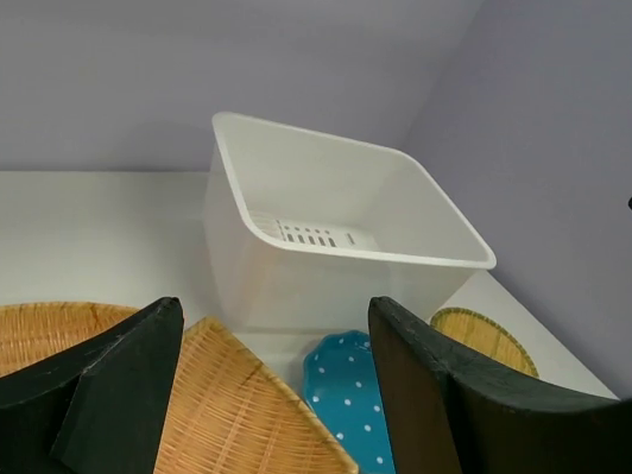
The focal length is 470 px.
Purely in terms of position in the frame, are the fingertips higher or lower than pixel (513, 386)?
The fingertips are higher in the frame.

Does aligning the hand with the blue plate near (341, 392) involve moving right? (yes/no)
yes

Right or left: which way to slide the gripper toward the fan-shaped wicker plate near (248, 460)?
Compared with the jaws, the fan-shaped wicker plate near (248, 460) is off to the left.

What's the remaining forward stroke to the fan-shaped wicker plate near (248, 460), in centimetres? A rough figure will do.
In the pointing direction, the distance still to close between the jaws and the fan-shaped wicker plate near (248, 460) is 4 centimetres.

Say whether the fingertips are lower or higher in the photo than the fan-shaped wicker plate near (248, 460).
In the photo, the fingertips appear higher than the fan-shaped wicker plate near (248, 460).

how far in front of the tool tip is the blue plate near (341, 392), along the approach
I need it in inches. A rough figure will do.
Along the tool axis, the blue plate near (341, 392) sits beyond the tool tip by 5 inches.

